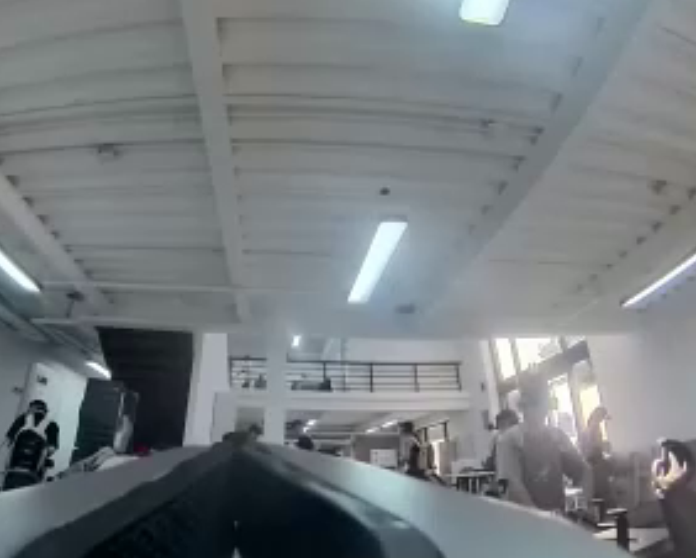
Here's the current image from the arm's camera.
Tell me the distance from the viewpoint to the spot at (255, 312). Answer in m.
I'd estimate 4.01 m.
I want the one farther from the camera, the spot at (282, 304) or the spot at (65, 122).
That would be the spot at (282, 304).
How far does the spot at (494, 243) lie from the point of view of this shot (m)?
Roughly 2.76 m.
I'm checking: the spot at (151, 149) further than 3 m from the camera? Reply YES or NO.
NO.
